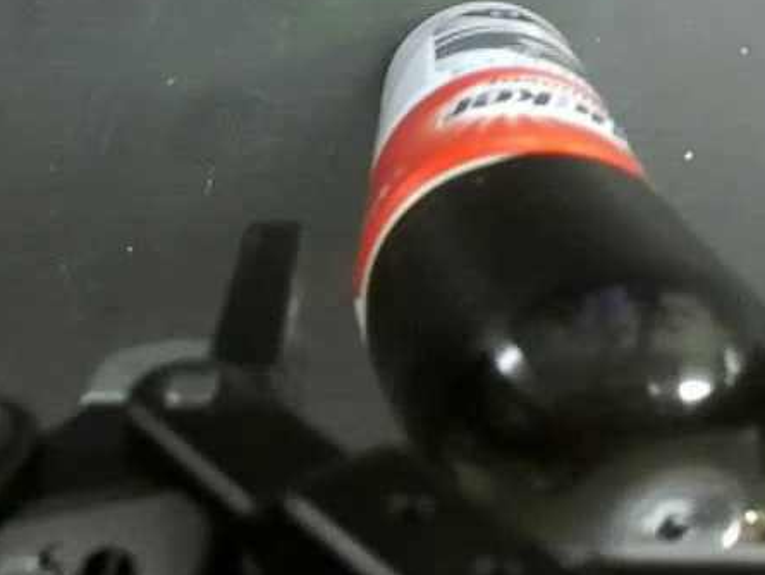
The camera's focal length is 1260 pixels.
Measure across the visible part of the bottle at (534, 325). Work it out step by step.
True size ≈ 4.7 cm
Edges: (402, 426), (678, 217)
Size in pixels = sqrt((678 - 402)^2 + (426 - 217)^2) = 346 px
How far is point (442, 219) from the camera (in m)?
0.181
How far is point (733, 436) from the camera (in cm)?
15.1
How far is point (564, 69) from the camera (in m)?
0.264
